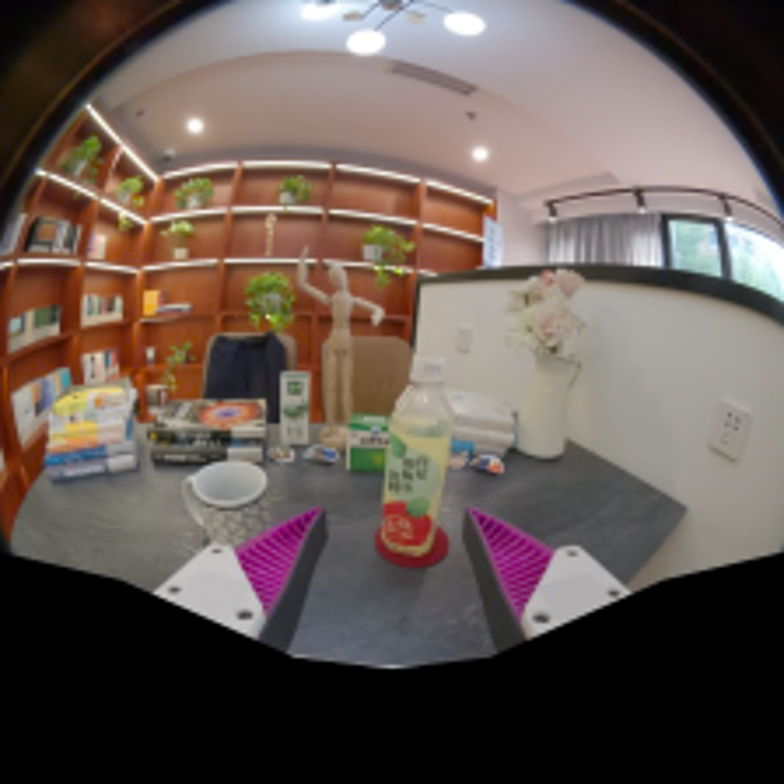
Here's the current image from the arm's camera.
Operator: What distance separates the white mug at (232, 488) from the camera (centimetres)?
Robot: 26.4 cm
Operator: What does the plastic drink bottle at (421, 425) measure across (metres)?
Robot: 0.053 m
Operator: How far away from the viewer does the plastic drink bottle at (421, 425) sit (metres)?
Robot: 0.255 m
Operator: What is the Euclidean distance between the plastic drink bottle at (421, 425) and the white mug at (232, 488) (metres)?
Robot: 0.197 m
